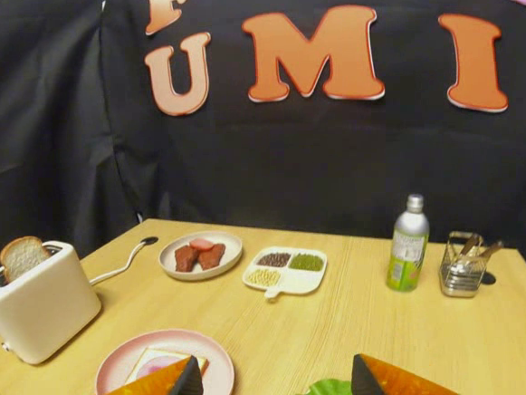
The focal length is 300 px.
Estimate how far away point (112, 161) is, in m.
1.07
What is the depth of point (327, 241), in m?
0.75
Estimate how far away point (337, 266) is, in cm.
62.5
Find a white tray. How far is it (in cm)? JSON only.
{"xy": [300, 281], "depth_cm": 56.7}
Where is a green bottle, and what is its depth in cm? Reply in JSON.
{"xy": [412, 226], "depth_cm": 44.7}
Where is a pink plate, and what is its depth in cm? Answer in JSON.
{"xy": [179, 340], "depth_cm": 40.8}
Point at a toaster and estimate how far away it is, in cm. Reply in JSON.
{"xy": [38, 308], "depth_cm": 35.0}
